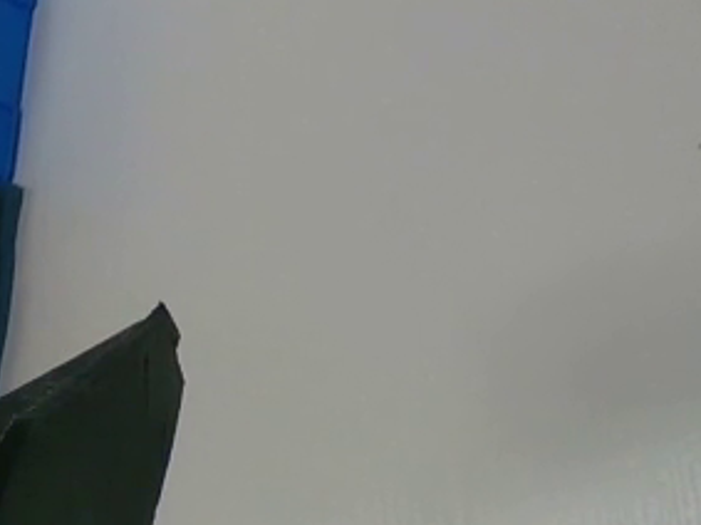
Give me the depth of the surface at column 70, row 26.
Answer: approximately 64.5 cm
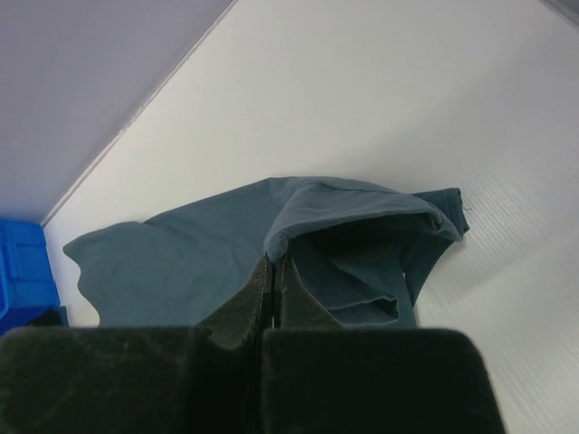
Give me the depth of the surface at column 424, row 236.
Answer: approximately 33.2 cm
